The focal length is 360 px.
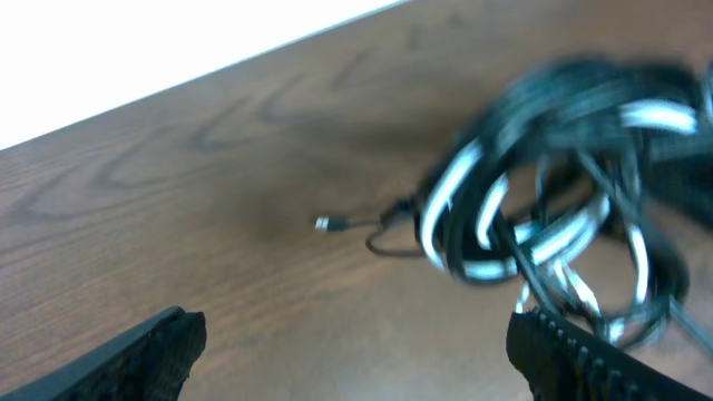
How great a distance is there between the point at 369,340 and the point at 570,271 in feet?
0.755

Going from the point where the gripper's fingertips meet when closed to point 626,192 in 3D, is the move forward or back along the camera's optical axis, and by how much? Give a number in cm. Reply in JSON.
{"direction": "forward", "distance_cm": 2.1}

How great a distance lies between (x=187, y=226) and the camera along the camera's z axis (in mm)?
395

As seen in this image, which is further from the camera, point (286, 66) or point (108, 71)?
point (286, 66)

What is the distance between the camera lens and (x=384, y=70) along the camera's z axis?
0.508 m

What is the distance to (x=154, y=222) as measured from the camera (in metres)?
0.396

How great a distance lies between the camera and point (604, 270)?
39.7cm

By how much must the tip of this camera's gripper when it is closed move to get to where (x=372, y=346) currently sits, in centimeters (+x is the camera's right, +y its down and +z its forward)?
(1.4, 10.9, 25.7)

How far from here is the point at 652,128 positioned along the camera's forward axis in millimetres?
102

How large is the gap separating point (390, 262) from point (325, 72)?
28.0 cm

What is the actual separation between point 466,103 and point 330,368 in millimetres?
370

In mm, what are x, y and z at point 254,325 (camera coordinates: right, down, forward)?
(-103, 123, 355)

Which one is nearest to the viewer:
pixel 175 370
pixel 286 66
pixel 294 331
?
pixel 175 370

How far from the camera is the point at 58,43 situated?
372 mm

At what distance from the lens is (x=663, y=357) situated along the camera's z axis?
360 mm

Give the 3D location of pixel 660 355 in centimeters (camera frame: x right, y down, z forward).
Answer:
(30.3, 15.6, 36.0)

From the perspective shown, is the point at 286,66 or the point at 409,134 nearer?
the point at 409,134

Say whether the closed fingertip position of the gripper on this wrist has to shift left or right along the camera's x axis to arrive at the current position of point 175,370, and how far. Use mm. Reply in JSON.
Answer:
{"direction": "left", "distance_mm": 47}

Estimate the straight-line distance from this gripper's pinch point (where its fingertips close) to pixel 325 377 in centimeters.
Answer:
27.9

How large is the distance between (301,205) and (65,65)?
29.8 cm

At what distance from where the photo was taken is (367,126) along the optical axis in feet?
1.528

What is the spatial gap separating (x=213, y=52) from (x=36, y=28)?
176 millimetres

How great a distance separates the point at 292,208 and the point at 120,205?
192mm

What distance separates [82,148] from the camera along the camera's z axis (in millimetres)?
431

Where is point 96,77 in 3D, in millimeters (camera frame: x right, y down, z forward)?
(-307, -144, 418)

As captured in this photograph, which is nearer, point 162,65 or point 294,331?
point 294,331

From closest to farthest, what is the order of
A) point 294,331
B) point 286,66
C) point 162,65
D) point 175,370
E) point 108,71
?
point 175,370, point 294,331, point 108,71, point 162,65, point 286,66
